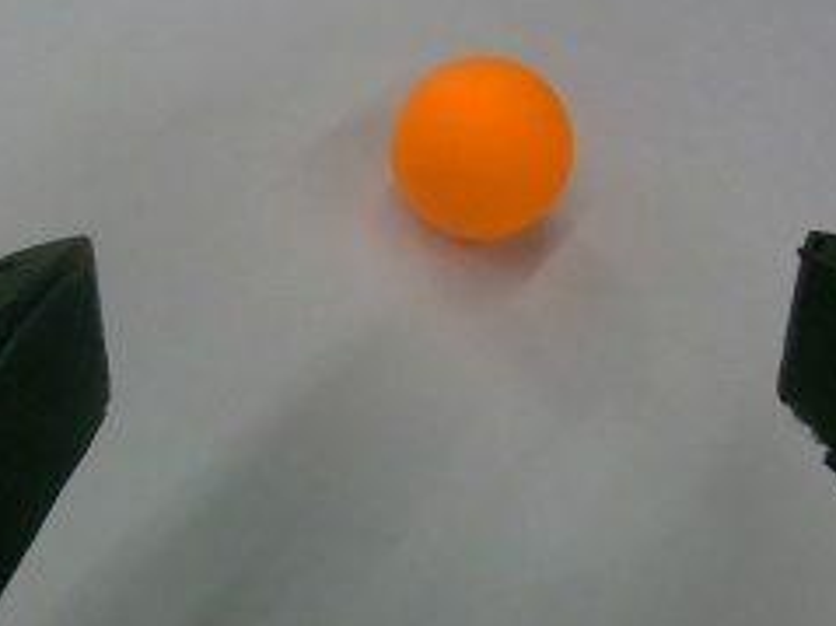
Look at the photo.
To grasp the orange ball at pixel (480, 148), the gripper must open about 3.8 cm.
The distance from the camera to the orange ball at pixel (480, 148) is 15.2 cm.
